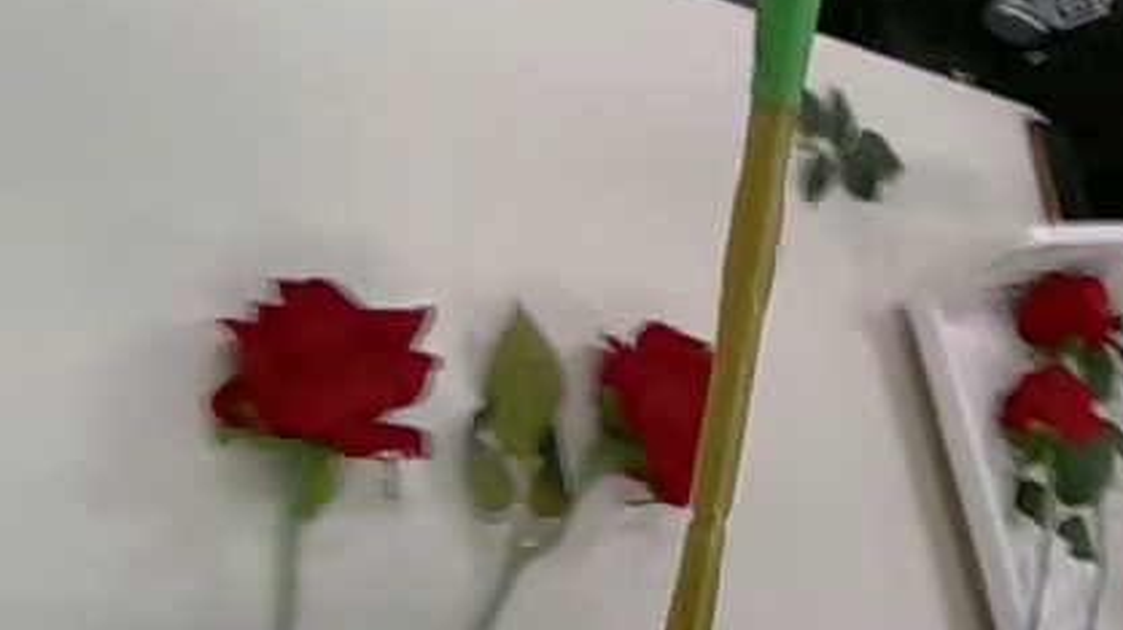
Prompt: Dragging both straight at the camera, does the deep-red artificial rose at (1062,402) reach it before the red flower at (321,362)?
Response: no

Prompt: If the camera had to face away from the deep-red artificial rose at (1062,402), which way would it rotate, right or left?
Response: left

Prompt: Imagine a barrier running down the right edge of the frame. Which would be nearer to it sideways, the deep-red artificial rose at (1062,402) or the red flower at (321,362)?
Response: the deep-red artificial rose

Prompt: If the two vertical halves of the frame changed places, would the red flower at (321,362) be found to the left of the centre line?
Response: no

